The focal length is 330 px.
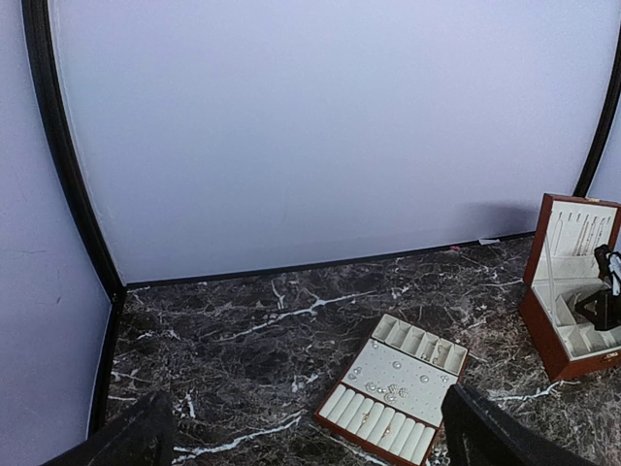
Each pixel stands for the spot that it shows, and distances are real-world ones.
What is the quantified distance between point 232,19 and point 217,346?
48.0cm

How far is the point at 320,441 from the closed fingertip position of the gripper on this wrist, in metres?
0.347

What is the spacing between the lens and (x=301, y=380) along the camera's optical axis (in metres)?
0.444

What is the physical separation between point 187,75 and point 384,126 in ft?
1.067

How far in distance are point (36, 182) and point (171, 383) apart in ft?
1.148

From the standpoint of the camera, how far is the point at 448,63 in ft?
1.572

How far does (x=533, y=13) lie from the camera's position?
0.431 metres

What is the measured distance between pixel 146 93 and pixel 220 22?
0.148m

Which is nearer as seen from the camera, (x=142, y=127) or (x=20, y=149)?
(x=20, y=149)

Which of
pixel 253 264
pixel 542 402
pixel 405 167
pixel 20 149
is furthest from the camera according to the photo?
pixel 253 264

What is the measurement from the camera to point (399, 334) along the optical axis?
0.484m

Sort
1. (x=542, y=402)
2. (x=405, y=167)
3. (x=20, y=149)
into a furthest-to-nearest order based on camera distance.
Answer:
(x=405, y=167) > (x=542, y=402) > (x=20, y=149)

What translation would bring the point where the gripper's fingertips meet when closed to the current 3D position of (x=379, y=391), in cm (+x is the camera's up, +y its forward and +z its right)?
(-15.6, 31.1, 10.1)

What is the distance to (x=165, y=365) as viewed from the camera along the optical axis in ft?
1.475

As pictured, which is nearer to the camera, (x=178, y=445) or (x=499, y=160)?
(x=178, y=445)

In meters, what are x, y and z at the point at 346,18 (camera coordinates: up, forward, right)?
(0.315, 0.416, 0.065)

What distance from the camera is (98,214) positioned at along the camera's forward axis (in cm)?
51.1

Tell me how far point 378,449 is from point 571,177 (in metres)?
0.855

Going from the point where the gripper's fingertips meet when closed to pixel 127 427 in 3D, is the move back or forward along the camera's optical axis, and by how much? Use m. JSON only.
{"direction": "back", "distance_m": 0.025}

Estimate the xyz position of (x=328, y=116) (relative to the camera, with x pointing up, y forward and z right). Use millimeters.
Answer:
(185, 504, 41)

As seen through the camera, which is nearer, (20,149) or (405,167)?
(20,149)

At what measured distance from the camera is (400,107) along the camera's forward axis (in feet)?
1.690

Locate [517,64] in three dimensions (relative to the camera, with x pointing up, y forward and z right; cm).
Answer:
(32.8, 49.4, 41.8)

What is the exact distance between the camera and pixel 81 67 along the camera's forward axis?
1.214ft

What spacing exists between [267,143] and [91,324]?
0.434 metres

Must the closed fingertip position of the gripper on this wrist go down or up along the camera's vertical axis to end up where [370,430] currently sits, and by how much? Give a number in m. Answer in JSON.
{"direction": "down", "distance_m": 0.189}

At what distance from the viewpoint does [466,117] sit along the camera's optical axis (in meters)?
0.547
